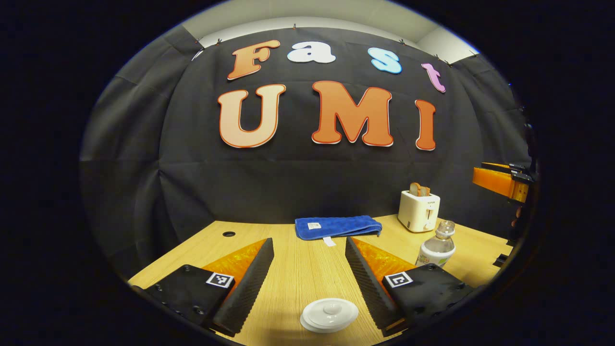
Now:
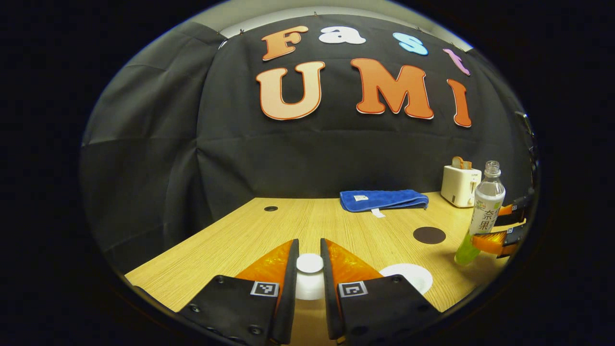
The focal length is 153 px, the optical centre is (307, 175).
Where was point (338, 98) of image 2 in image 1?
[295, 125]
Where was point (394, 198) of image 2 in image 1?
[347, 226]
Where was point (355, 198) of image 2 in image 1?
[309, 226]
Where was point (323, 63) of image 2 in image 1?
[284, 87]
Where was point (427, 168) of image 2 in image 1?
[384, 193]
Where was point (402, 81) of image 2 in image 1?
[364, 106]
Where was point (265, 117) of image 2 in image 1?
[223, 143]
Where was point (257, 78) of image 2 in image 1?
[219, 99]
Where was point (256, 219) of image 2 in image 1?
[215, 244]
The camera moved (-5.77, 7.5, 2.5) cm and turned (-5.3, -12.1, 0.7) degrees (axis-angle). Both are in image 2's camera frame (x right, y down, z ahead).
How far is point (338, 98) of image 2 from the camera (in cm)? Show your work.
In image 1: (295, 125)
Lens distortion: too large to triangulate
Estimated depth ≈ 55.0 cm
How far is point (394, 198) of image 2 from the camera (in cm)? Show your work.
In image 1: (347, 226)
Lens distortion: too large to triangulate
Estimated depth ≈ 54.0 cm
